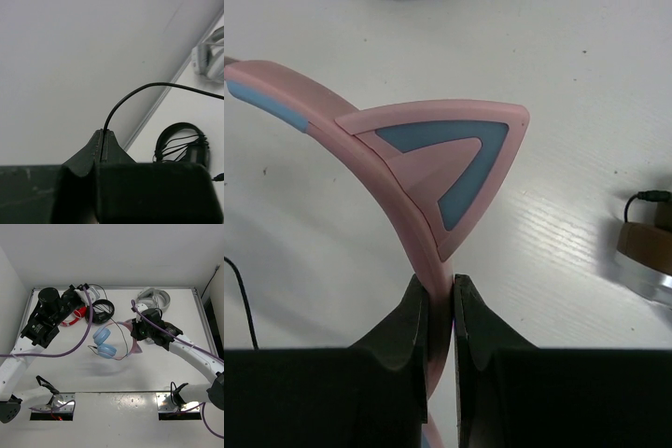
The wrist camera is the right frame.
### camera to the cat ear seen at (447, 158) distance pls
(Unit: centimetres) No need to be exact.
11

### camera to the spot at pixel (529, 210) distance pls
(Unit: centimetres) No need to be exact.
31

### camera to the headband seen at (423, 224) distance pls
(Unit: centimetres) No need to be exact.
11

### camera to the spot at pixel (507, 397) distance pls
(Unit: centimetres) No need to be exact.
4

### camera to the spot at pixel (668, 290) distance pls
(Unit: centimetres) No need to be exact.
23

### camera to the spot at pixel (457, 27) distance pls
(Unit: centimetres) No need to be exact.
32

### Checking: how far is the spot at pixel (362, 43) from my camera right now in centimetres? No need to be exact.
34

